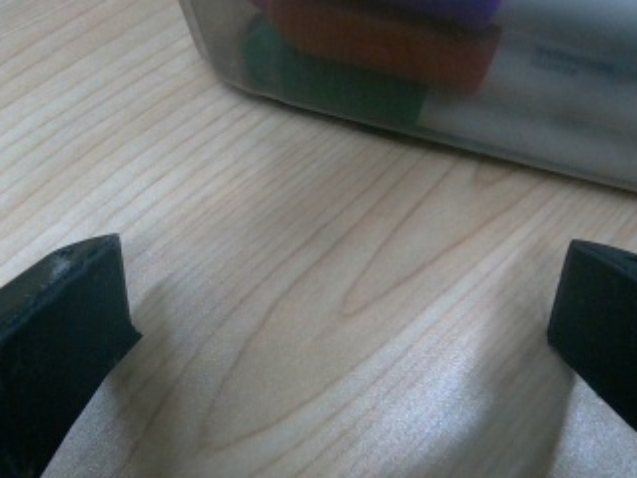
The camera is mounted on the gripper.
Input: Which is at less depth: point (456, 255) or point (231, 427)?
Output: point (231, 427)
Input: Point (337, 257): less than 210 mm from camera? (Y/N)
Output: Y.
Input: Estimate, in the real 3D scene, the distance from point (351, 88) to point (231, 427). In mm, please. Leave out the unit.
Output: 85
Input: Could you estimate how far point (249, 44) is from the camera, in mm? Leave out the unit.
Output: 110
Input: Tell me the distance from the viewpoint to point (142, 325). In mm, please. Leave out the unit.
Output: 97
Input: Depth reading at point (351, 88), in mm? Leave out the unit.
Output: 111
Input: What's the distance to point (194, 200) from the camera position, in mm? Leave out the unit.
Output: 111
